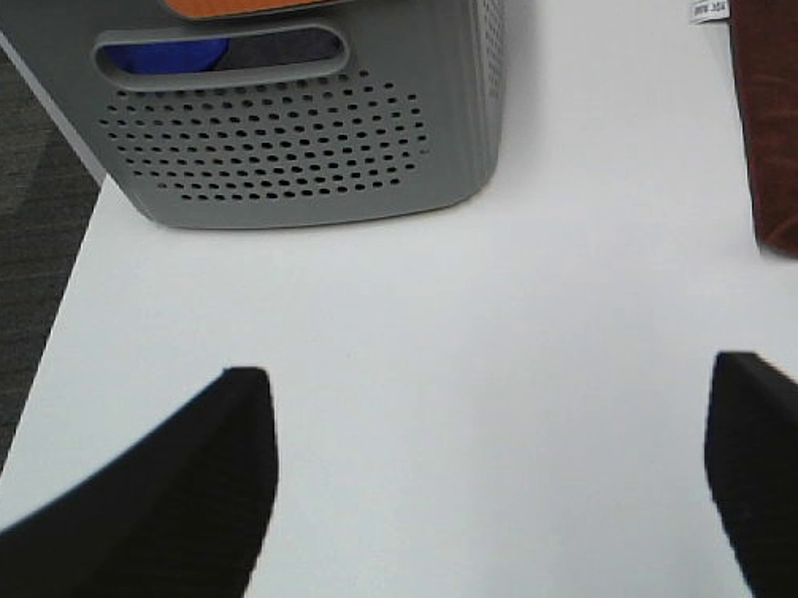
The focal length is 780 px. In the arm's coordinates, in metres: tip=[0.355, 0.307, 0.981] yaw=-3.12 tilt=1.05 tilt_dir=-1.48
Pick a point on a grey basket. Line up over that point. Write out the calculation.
Grey basket: pixel (381, 129)
Where the gripper would land: below the picture
Offset right in the picture ≈ -0.072 m
Offset up in the picture ≈ 0.249 m
Picture right, in the arm's axes = (cos(yaw), sin(yaw)) = (cos(-3.12), sin(-3.12)) = (-1.000, -0.022)
Picture up, in the arm's axes = (-sin(yaw), cos(yaw)) = (0.022, -1.000)
Move = offset right * picture right + offset up * picture up = -0.072 * (-1.000, -0.022) + 0.249 * (0.022, -1.000) = (0.077, -0.247) m
Goal = tip + move = (0.355, 0.307) + (0.077, -0.247) = (0.432, 0.060) m
Length of the move = sqrt(0.077^2 + (-0.247)^2) = 0.259 m
Already lined up (within 0.02 m)? 0.259 >= 0.02, so no
